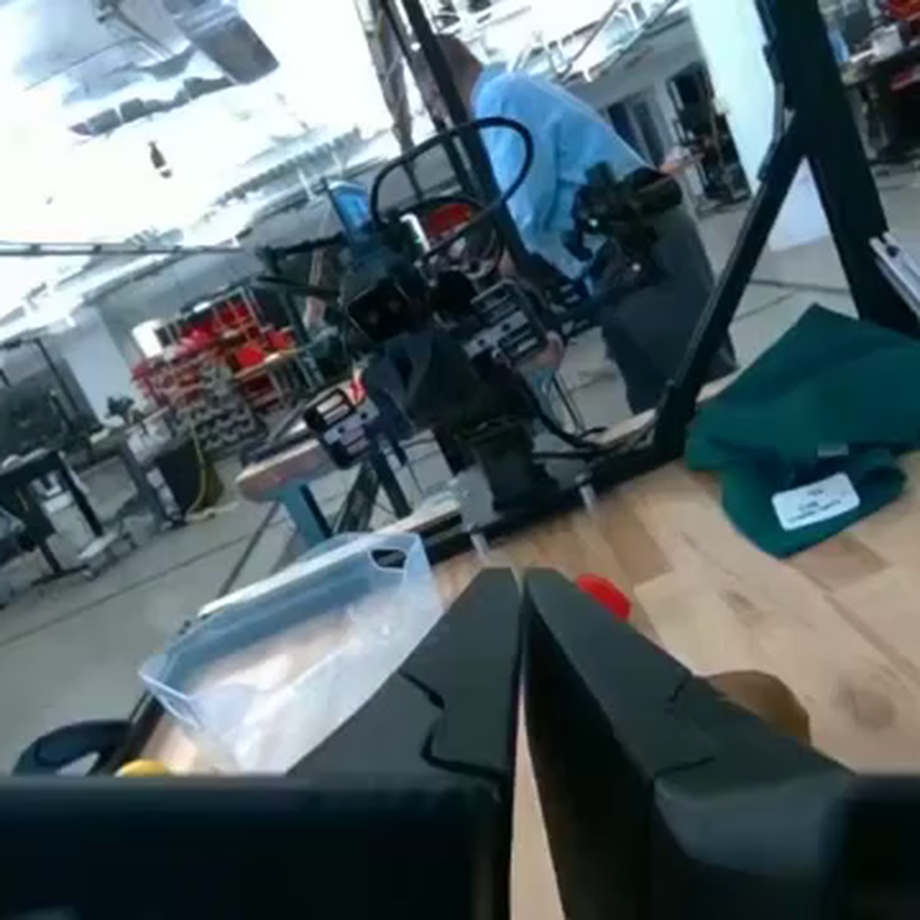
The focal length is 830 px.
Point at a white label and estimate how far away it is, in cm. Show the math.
Pixel: (816, 502)
Endpoints: (777, 515), (854, 489)
Span in the image = √((854 − 777)² + (515 − 489)²) = 81 px
Actual span ≈ 5.2 cm
Depth = focal length × actual span / span in the image = 830 × 5.2 / 81 = 53.3 cm
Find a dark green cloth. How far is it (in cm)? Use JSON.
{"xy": [849, 397], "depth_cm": 59.4}
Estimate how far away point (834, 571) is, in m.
0.484
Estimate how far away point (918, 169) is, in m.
4.456
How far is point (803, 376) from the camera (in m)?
0.631
